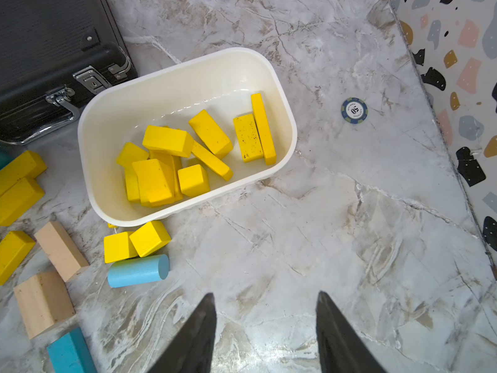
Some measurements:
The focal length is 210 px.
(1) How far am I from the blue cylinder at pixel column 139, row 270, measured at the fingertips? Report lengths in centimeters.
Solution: 22.2
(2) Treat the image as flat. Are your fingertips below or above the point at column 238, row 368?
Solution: Above.
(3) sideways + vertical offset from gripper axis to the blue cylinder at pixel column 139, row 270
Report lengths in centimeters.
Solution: 15.4 to the left, then 10.9 down
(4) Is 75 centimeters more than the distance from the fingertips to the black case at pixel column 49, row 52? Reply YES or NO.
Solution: YES.
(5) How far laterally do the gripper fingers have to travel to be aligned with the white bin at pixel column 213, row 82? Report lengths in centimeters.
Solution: 7.8 to the left
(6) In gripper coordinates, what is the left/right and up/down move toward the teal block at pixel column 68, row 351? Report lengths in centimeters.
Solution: 23.3 to the left, then 18.5 down
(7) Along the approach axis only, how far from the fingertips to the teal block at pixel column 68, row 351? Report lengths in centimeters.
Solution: 7.3
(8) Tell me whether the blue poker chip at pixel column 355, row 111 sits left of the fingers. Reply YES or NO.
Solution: NO.
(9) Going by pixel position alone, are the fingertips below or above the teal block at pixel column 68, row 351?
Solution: Above.
